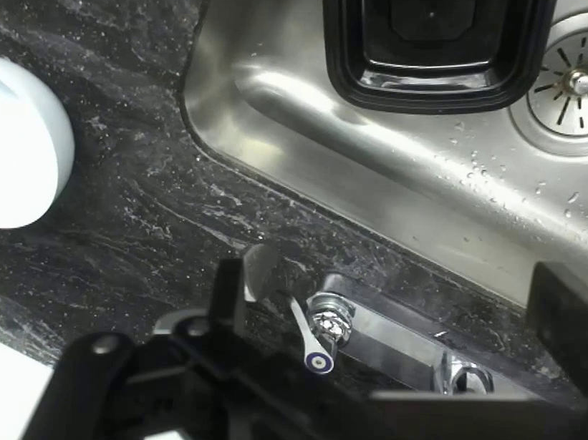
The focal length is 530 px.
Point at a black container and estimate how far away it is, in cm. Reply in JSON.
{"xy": [438, 18], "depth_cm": 40.4}
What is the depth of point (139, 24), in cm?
31.4
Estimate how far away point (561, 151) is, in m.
0.443
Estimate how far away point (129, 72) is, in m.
0.331
